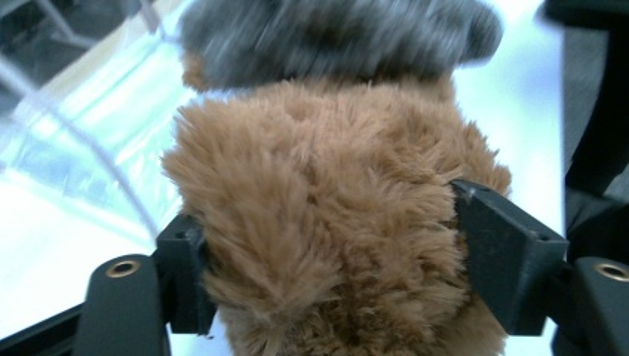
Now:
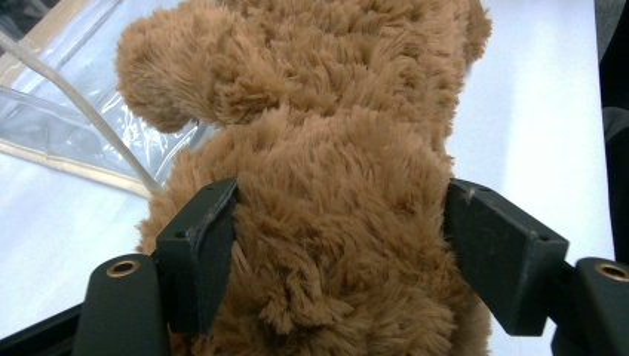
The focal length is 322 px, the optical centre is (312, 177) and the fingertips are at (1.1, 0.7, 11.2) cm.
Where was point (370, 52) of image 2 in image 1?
[347, 164]
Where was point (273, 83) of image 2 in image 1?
[285, 176]
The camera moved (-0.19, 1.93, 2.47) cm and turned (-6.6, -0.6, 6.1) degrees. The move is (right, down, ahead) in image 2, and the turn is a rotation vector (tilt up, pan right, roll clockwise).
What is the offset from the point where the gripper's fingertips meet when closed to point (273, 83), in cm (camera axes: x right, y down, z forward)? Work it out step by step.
In image 1: (285, 176)
Lens distortion: small
Corrected for the turn = (285, 176) rotated by (6.6, 0.6, -6.1) degrees = (286, 142)
Disparity in y = 142 - 83 = 59 px
Pixels from centre = 142 - 177 = -35 px
Depth = (focal length × move down - pixels from centre × move ahead) / disparity = (322 × 1.93 - (-35) × 2.47) / 59 = (621.46 - (-86.45)) / 59 = 707.91 / 59 = 12.0 cm
Right of the camera = (x - centre x) × depth / focal length = (273 - 312) × 12.0 / 322 = -1.5 cm
Down from the camera = (y - centre y) × depth / focal length = (83 - 177) × 12.0 / 322 = -3.5 cm
From the fingertips = (right, down, depth) - fingertips = (-1.5, -3.5, 12.0) - (1.1, 0.7, 11.2) = (-2.6, -4.2, 0.8) cm
Would closing now pinch that exact spot? no
